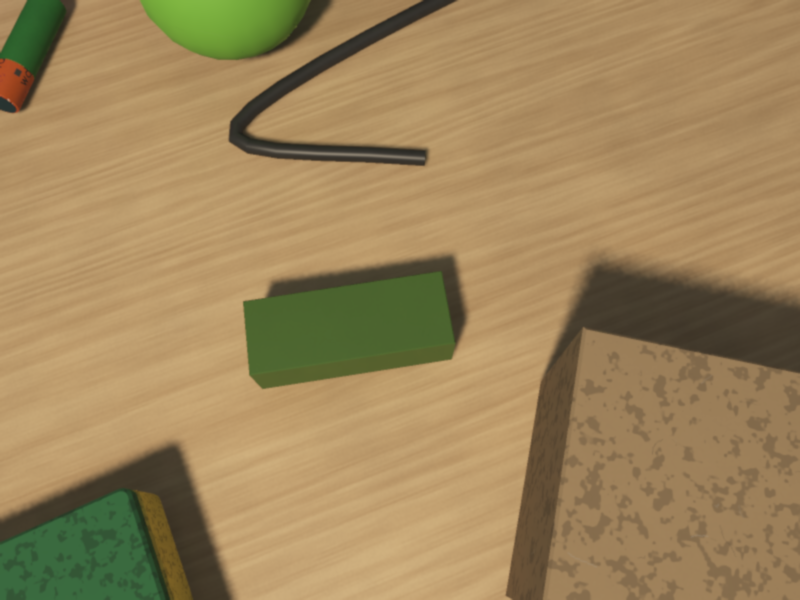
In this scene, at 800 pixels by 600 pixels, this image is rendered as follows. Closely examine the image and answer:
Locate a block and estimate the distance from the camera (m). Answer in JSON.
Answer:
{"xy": [348, 330], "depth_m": 0.228}

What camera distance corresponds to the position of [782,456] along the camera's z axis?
16.9 centimetres

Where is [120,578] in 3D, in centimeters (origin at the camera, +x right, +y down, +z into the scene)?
(-7.9, 7.8, 19.9)

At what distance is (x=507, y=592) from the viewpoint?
217 millimetres

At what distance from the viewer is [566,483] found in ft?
0.551

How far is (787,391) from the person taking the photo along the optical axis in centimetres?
17.4

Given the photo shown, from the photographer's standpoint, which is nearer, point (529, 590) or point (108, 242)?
point (529, 590)

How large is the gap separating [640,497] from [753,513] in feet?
0.086

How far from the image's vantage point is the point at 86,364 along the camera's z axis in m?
0.248

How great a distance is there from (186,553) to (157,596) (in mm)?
30

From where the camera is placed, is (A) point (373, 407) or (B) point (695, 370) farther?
(A) point (373, 407)

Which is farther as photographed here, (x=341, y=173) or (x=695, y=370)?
(x=341, y=173)

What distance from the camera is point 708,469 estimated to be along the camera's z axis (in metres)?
0.168

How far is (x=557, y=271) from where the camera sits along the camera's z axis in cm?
25.6

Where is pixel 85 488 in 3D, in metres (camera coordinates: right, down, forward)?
(-0.104, 0.062, 0.234)

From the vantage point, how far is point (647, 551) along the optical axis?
0.163 metres

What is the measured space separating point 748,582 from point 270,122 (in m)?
0.222

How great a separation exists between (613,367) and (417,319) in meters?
0.071
